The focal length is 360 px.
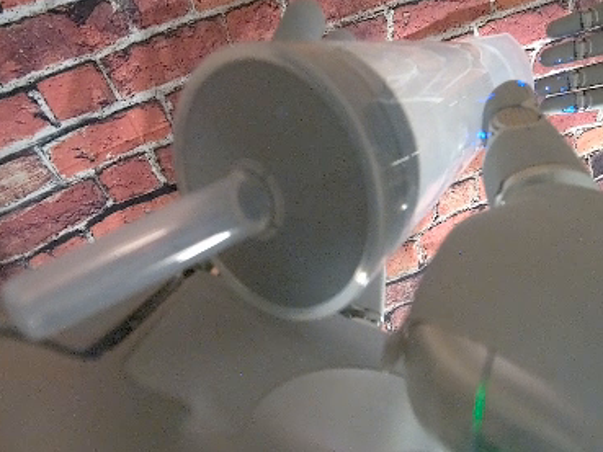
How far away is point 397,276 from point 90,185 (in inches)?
22.60

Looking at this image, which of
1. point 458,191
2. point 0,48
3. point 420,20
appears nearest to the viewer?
point 0,48

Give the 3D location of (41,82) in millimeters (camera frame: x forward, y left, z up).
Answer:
(539, 365, 189)

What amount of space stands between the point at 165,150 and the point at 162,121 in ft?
0.145

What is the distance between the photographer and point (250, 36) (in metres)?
0.545

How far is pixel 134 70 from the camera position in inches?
22.33

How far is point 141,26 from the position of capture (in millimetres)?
546

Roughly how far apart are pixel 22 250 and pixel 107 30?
0.347 metres

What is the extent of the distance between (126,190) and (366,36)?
1.517 ft

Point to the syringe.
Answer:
(322, 141)

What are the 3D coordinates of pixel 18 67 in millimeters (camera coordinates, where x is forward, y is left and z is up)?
(520, 382, 200)

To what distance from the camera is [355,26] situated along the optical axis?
55.7 cm

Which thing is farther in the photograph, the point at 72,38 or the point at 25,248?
the point at 25,248

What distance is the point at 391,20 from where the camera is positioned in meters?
0.562

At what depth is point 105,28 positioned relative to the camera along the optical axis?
1.764 feet

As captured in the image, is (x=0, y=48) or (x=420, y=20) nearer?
(x=0, y=48)

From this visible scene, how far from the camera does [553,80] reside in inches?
11.06

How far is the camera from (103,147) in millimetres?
602
